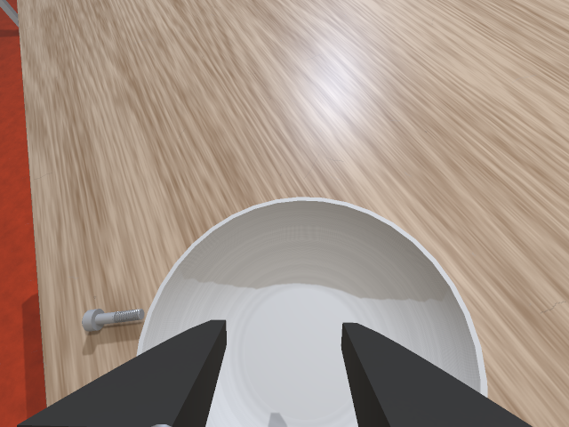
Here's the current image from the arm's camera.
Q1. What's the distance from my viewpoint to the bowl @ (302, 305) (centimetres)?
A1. 21.1 cm.

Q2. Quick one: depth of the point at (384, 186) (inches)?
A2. 10.0 in, roughly.

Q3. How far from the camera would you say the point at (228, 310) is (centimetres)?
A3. Somewhere near 21.2 cm.

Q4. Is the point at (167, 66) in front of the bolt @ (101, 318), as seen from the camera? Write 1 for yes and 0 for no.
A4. 0

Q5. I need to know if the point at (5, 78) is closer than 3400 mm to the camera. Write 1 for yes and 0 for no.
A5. 1

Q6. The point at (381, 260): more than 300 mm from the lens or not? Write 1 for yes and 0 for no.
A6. 0

